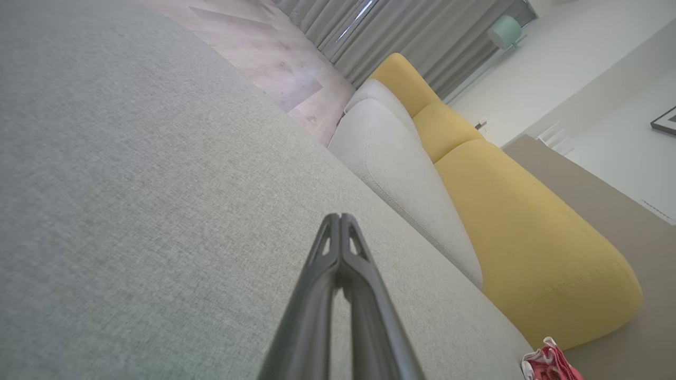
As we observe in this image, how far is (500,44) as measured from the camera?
2.621m

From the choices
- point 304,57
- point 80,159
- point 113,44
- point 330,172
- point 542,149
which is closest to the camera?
point 80,159

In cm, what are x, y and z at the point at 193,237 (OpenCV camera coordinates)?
(-8.9, 2.2, 15.7)

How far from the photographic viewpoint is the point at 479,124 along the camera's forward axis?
2.206 metres

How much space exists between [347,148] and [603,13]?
2647mm

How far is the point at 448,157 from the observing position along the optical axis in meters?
1.600

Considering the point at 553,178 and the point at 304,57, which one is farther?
the point at 304,57

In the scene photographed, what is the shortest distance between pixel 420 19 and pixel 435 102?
125.0cm

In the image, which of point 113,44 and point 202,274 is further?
point 113,44

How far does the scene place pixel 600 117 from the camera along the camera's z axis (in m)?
1.575

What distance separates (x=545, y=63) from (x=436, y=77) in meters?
1.374

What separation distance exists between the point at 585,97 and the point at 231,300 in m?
2.239

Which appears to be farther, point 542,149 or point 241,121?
point 542,149

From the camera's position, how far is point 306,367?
5.3 centimetres

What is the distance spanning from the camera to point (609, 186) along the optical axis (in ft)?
3.387

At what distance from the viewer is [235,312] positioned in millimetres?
148

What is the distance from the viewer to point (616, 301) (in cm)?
65.4

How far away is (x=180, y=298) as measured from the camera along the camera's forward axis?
0.134m

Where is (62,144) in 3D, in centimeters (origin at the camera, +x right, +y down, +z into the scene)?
(-15.2, -3.2, 13.6)

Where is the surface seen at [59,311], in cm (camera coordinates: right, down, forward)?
(-11.5, 4.6, 10.0)

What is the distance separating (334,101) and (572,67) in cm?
174.6

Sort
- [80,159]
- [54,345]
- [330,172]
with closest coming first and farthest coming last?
[54,345] → [80,159] → [330,172]

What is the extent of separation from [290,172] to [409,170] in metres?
0.584
